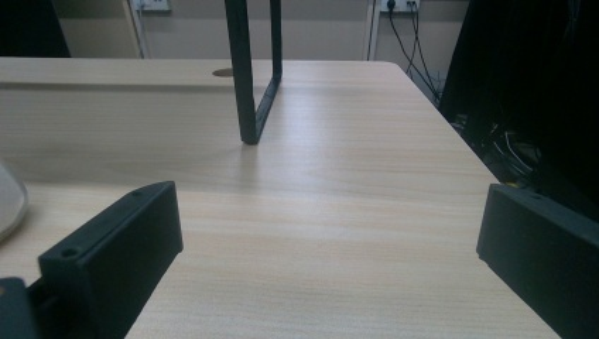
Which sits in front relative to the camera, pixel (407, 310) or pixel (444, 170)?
I'd say pixel (407, 310).

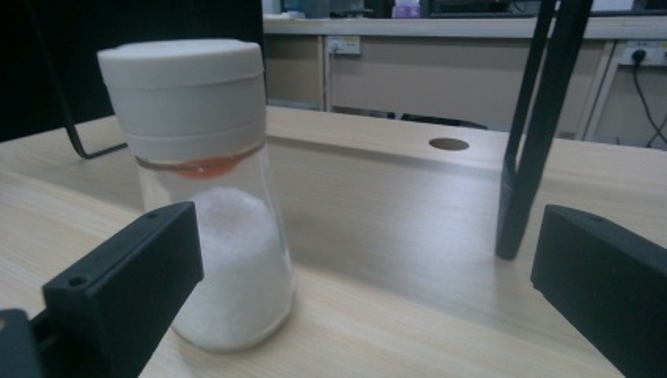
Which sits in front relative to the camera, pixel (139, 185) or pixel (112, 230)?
I'd say pixel (112, 230).

